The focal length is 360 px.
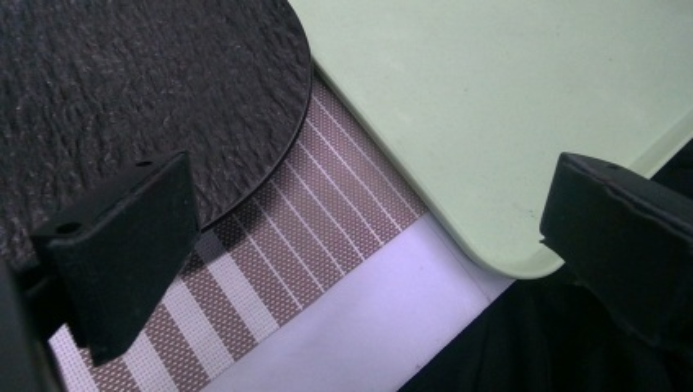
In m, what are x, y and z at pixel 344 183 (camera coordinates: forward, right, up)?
(0.189, 0.000, 0.006)

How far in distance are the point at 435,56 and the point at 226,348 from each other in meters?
0.206

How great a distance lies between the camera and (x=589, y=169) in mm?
76

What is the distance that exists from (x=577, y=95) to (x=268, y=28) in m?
0.205

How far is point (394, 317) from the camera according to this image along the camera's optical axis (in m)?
0.165

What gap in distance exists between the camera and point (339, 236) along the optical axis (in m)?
0.177

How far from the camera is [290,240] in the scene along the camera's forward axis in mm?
172

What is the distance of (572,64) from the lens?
0.812 ft

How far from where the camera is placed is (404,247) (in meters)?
0.180

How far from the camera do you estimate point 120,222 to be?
62 millimetres

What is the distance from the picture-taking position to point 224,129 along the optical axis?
17.5cm

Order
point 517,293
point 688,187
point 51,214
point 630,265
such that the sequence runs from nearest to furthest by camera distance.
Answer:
point 630,265 < point 51,214 < point 517,293 < point 688,187

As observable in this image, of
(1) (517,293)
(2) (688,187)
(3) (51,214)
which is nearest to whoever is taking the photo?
(3) (51,214)

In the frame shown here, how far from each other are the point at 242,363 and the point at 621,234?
0.460 ft

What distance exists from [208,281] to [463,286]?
0.401 ft

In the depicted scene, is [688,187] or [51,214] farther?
[688,187]

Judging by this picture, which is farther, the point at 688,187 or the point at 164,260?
the point at 688,187

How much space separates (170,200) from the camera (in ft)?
0.247

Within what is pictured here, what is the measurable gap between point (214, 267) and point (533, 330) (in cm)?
16.0

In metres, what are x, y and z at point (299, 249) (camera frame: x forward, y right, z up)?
(0.171, -0.022, -0.026)

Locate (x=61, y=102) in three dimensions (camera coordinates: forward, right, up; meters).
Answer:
(0.174, -0.141, 0.046)

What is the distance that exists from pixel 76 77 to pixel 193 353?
5.96 inches

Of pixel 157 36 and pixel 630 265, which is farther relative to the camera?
pixel 157 36
